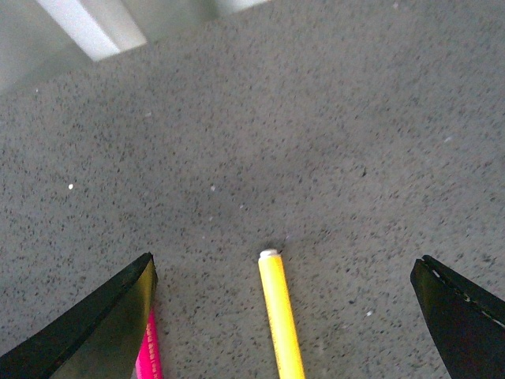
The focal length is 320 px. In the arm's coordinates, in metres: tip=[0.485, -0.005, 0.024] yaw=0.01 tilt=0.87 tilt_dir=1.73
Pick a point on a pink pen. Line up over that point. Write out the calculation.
Pink pen: at (147, 365)
Spot straight below the gripper: (292, 283)
Offset right in the image ≈ -0.094 m
Offset up in the image ≈ -0.053 m
Image right, in the arm's axes = (cos(yaw), sin(yaw)) = (cos(0.01), sin(0.01)) = (1.000, 0.010)
Image up, in the arm's axes = (-sin(yaw), cos(yaw)) = (-0.010, 1.000)
Move = offset right × image right + offset up × image up = -0.094 × (1.000, 0.010) + (-0.053) × (-0.010, 1.000) = (-0.093, -0.054) m
Goal = tip + move = (0.485, -0.005) + (-0.093, -0.054) = (0.392, -0.059) m
Distance to move = √((-0.093)² + (-0.054)²) = 0.108 m
Lined up already (within 0.02 m)? 0.108 ≥ 0.02, so no
